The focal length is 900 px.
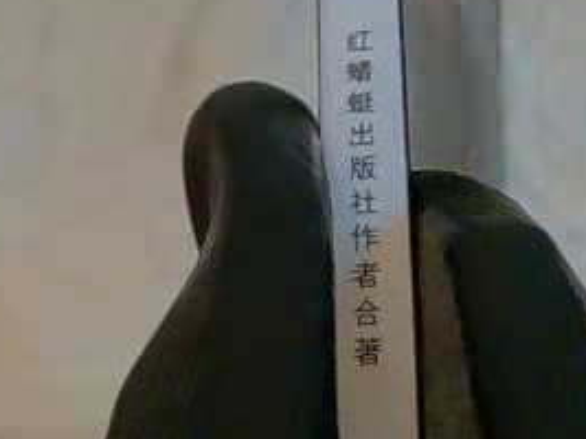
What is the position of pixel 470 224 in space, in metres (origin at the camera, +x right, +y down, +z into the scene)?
(0.016, 0.000, 0.080)

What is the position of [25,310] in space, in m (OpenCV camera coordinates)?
(-0.105, 0.035, 0.360)

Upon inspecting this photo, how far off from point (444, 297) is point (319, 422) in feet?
0.057

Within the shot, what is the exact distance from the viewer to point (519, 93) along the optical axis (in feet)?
1.583

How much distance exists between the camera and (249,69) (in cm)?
50.2

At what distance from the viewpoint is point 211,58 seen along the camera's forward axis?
51.2 cm

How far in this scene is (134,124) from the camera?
46.0 cm

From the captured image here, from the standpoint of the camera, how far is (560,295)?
7.2 cm

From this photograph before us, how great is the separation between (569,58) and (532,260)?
465 millimetres

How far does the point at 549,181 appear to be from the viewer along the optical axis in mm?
422

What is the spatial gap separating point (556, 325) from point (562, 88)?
0.441m

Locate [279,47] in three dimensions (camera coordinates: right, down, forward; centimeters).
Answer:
(-0.8, -10.2, 52.3)

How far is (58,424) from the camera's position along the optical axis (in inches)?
12.69

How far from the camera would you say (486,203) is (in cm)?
8.5

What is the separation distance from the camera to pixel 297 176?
8.3 centimetres

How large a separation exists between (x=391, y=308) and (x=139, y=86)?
426mm

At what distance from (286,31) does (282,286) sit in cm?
48.2
